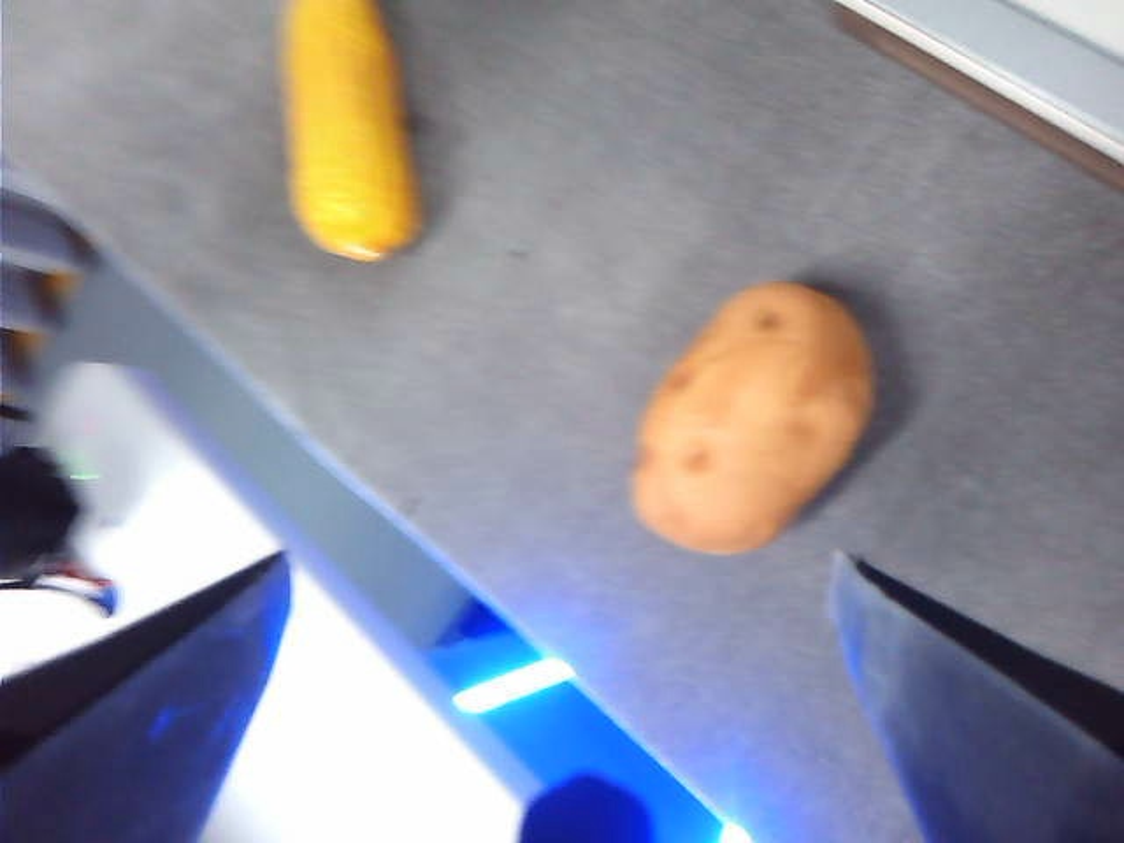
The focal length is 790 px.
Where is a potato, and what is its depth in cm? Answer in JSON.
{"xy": [759, 413], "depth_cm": 23.5}
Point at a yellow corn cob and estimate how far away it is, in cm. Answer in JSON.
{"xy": [353, 188], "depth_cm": 32.0}
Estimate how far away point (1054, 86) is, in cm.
21.9
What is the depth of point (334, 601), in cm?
10.7
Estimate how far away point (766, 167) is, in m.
0.294
